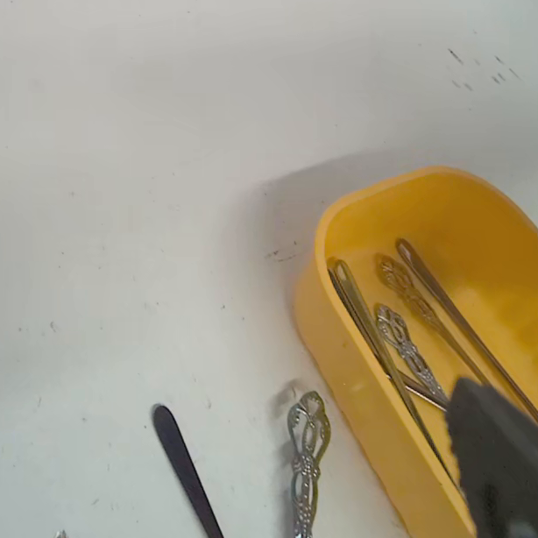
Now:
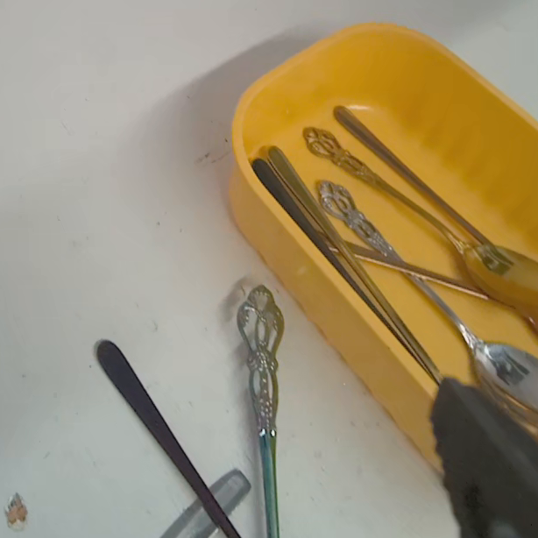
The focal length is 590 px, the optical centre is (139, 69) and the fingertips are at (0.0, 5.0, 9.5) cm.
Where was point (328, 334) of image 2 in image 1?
[371, 456]
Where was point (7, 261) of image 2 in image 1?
[78, 306]
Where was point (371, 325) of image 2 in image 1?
[424, 454]
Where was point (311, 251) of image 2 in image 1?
[375, 369]
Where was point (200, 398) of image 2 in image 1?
[242, 485]
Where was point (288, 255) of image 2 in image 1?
[348, 367]
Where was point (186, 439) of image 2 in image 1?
[224, 522]
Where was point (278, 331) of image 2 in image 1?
[324, 440]
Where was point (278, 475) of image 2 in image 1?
out of view
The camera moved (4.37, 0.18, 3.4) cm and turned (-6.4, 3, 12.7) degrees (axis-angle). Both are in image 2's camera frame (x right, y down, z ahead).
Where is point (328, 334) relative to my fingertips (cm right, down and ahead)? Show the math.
Same point in image 1: (371, 456)
Lens distortion: small, but non-square pixels can throw off triangulation
Depth by eye ≈ 30.5 cm
Right of the camera ≈ 9.6 cm
Down from the camera ≈ 12.7 cm
Offset = (right, down, depth) - fingertips = (9.6, 12.7, 30.5) - (0.0, 5.0, 9.5) = (9.6, 7.7, 21.0) cm
Between the fingers? no
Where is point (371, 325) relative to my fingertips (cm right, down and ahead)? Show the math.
Same point in image 1: (424, 454)
Lens distortion: small, but non-square pixels can throw off triangulation
Depth by eye ≈ 26.9 cm
Right of the camera ≈ 10.5 cm
Down from the camera ≈ 10.8 cm
Offset = (right, down, depth) - fingertips = (10.5, 10.8, 26.9) - (0.0, 5.0, 9.5) = (10.5, 5.8, 17.4) cm
Between the fingers? no
